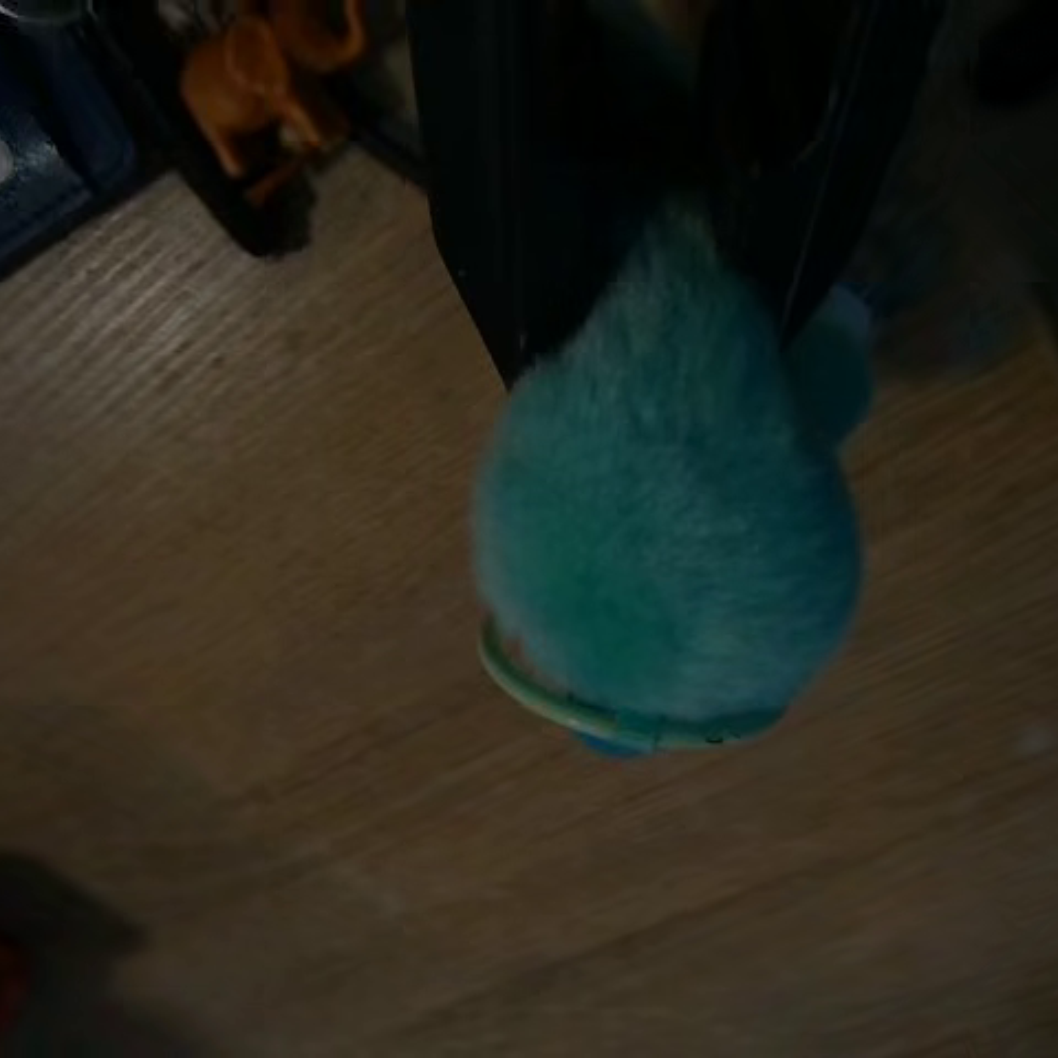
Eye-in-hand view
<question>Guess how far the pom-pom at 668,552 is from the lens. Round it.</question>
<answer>~8 cm</answer>
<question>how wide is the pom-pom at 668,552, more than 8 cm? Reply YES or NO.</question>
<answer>NO</answer>
